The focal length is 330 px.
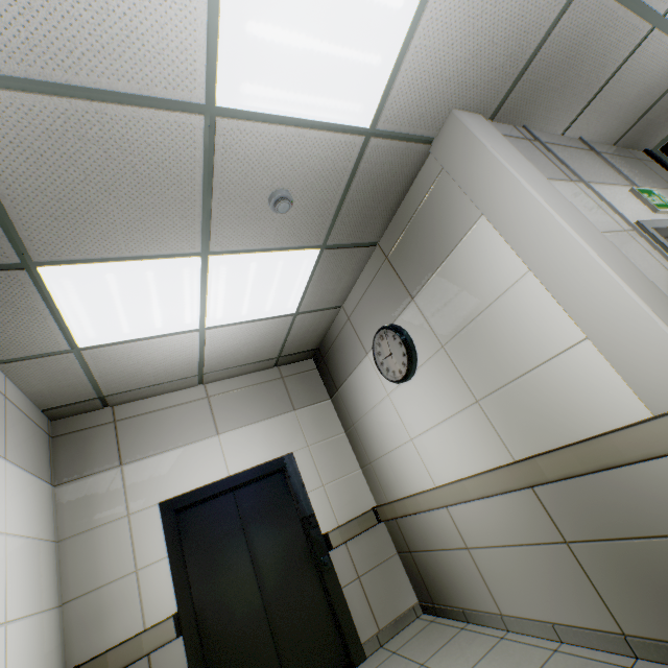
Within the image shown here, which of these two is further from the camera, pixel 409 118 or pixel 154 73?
pixel 409 118

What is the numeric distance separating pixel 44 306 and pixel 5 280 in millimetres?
300

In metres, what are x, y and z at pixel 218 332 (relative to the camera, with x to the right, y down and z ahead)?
(-1.17, -0.02, 3.40)

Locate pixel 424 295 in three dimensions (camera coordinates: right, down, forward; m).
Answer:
(0.77, -0.32, 2.83)

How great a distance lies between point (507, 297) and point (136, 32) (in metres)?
2.33

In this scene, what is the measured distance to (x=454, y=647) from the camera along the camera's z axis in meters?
2.80

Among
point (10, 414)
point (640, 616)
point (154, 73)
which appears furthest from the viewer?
point (10, 414)

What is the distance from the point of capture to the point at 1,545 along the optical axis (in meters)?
2.11

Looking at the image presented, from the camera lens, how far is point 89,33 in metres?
1.29

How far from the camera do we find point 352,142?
2.17 m

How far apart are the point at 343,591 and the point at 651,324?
3698 mm

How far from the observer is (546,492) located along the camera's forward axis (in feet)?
7.23

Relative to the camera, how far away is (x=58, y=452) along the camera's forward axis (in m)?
3.41

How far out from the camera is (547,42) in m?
2.13

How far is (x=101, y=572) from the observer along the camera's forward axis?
3.04 meters

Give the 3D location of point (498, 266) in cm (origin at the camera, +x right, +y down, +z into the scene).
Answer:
(109, -45, 221)

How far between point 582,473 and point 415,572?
2579mm

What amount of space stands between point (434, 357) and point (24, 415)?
11.7 ft

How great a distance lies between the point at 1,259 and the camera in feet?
6.17

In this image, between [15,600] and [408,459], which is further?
[408,459]

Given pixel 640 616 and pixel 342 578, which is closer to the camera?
pixel 640 616

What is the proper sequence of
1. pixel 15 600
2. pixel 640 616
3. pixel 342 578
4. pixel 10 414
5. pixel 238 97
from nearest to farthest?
pixel 238 97 → pixel 640 616 → pixel 15 600 → pixel 10 414 → pixel 342 578

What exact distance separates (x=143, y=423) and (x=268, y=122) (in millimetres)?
3444
